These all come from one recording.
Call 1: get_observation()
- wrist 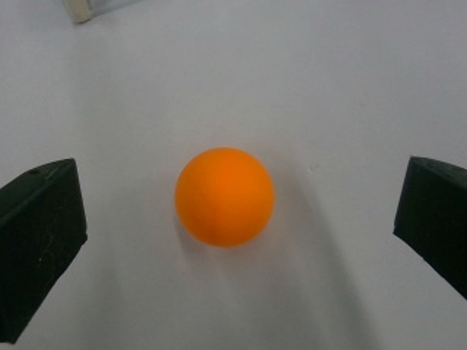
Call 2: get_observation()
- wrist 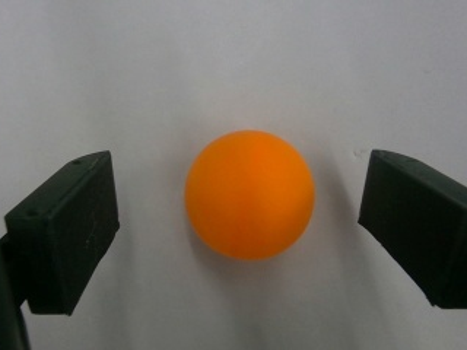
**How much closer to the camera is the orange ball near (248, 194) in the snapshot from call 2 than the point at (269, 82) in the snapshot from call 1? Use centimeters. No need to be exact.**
8

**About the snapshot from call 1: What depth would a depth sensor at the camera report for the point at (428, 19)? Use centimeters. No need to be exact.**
18

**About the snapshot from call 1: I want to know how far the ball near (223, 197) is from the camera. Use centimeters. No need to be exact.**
12

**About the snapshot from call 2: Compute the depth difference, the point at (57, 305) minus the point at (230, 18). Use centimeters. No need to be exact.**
-7

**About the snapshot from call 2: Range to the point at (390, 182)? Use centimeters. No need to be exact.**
9

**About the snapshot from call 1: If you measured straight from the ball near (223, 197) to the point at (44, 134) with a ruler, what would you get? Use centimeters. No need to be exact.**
11

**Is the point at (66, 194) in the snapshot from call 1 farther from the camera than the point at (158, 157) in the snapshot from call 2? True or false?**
false

